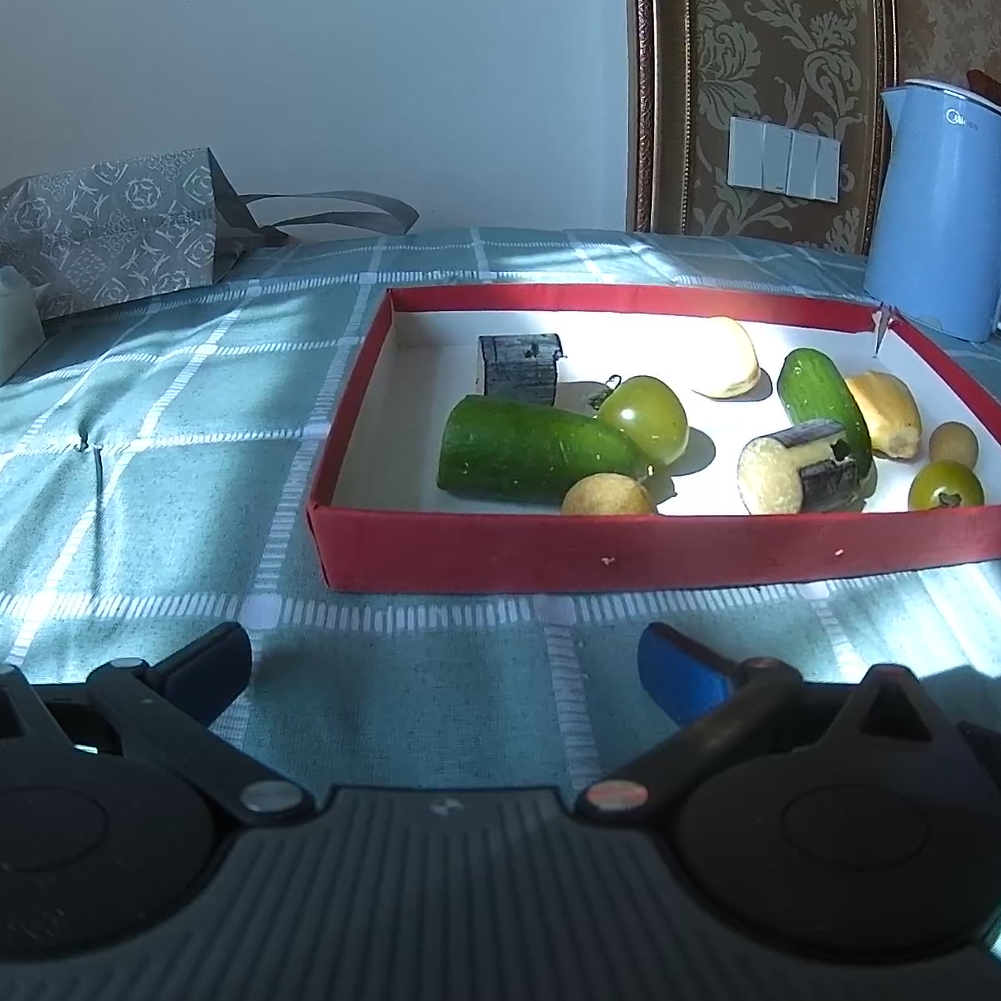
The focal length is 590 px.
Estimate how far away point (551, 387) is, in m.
0.232
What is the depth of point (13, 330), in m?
0.349
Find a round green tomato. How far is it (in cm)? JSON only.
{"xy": [645, 408], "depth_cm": 20.2}
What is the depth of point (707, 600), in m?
0.168
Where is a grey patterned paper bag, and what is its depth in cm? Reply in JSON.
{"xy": [106, 234], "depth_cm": 40.3}
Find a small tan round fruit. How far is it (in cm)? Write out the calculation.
Location: (602, 494)
Endpoints: (565, 495), (647, 493)
Span in the image = sqrt((647 - 565)**2 + (495 - 493)**2) = 82 px
Real span ~ 2.4 cm
Distance from the camera = focal length * real span / span in the image = 590 * 2.4 / 82 = 17.3 cm
